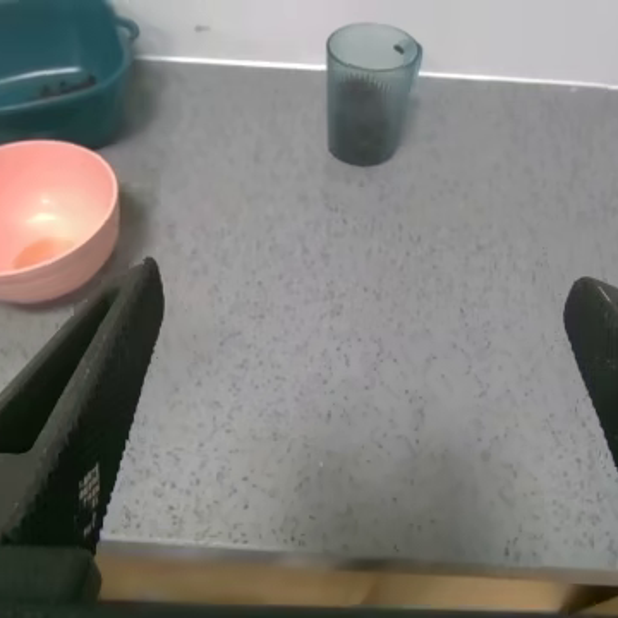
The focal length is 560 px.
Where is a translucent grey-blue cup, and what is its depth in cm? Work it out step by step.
Pixel: (376, 54)
Endpoints: (328, 95), (407, 95)
Apparent size = 407 - 328 = 79 px
Actual size ≈ 7.3 cm
Distance = focal length · actual size / apparent size = 560 · 7.3 / 79 = 51.7 cm
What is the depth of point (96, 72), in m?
0.629
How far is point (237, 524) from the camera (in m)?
0.347
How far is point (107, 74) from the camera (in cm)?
61.2
